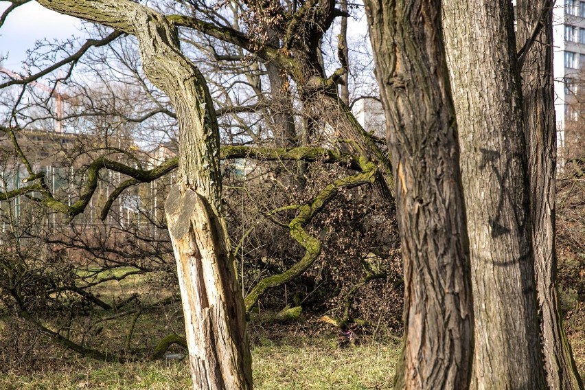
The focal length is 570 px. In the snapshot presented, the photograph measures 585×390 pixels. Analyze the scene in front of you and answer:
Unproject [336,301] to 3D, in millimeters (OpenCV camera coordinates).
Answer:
(730, 1761, 9430)

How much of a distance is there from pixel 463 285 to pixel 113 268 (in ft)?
29.9

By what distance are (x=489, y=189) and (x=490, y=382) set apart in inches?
63.5

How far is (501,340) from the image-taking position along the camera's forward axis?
474cm

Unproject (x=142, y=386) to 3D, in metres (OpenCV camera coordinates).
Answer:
(-1.72, 2.19, 6.54)

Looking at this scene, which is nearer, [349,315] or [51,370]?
[51,370]

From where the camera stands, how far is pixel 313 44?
919cm

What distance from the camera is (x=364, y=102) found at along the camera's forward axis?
16.6 m

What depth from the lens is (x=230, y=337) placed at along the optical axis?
4.00m

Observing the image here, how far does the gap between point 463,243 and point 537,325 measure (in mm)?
2516

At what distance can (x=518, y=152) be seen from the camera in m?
4.77

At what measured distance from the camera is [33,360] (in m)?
7.46

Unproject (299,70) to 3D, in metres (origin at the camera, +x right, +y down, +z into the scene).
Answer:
(0.10, -1.95, 8.96)

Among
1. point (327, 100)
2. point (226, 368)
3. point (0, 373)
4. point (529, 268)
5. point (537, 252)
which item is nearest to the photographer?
point (226, 368)

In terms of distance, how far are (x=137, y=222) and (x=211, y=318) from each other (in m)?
7.69

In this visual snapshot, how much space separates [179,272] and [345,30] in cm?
1515

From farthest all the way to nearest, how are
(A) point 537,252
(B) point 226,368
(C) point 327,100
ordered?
(C) point 327,100
(A) point 537,252
(B) point 226,368

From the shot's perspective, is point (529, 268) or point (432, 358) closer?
point (432, 358)

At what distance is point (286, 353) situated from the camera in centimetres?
816

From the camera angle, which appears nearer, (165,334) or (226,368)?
(226,368)

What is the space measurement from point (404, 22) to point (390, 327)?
716 cm

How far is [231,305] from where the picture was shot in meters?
4.06

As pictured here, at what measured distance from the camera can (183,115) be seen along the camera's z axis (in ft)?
14.3
